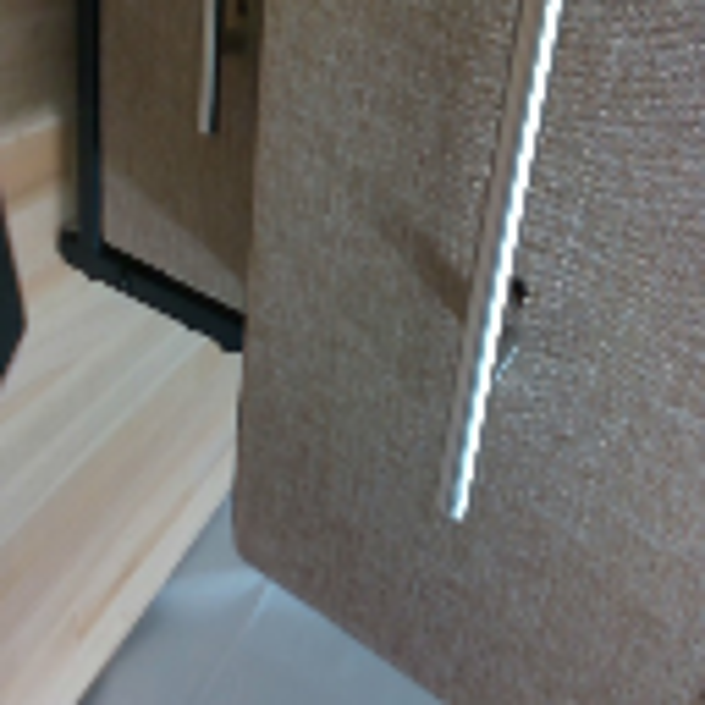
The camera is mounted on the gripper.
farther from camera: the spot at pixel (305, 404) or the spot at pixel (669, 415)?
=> spot at pixel (305, 404)
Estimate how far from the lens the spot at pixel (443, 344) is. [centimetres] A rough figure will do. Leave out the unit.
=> 24
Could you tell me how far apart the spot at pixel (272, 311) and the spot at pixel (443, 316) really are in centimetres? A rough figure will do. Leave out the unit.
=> 7
